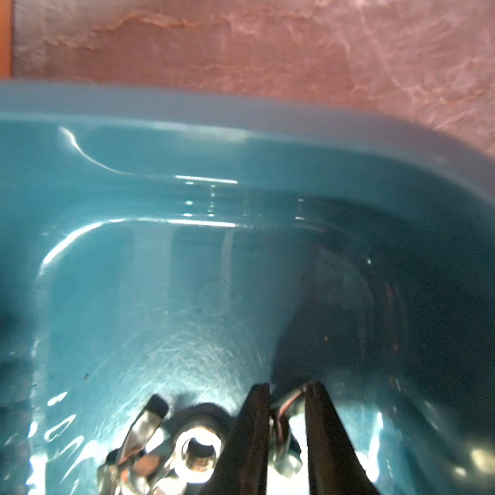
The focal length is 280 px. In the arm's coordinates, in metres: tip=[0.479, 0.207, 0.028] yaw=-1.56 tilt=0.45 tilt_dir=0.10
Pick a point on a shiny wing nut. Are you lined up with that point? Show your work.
Shiny wing nut: at (283, 454)
Going straight down, the gripper lands at: (286, 390)
Offset right in the image ≈ 0.000 m
Offset up in the image ≈ -0.021 m
Image right, in the arm's axes = (cos(yaw), sin(yaw)) = (cos(-1.56), sin(-1.56)) = (0.011, -1.000)
Image up, in the arm's axes = (-sin(yaw), cos(yaw)) = (1.000, 0.011)
Move = offset right * image right + offset up * image up = 0.000 * (0.011, -1.000) + (-0.021) * (1.000, 0.011) = (-0.021, 0.000) m
Goal = tip + move = (0.479, 0.207) + (-0.021, 0.000) = (0.458, 0.207) m
Length of the move = sqrt((-0.021)^2 + 0.000^2) = 0.021 m
Lined up (within 0.02 m)? 0.021 >= 0.02, so no
